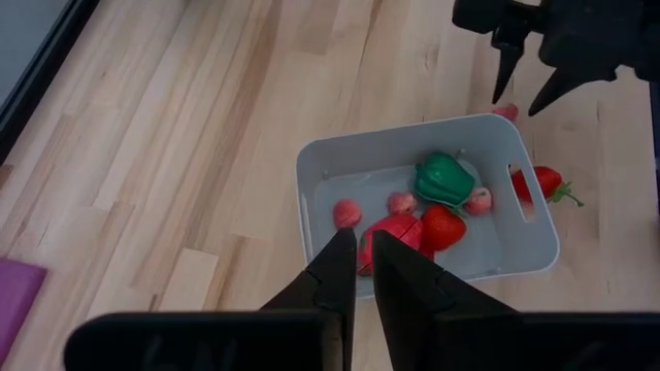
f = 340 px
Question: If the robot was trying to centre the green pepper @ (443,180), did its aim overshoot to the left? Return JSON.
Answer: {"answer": "yes"}

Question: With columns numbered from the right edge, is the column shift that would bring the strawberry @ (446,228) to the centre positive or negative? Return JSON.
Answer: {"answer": "positive"}

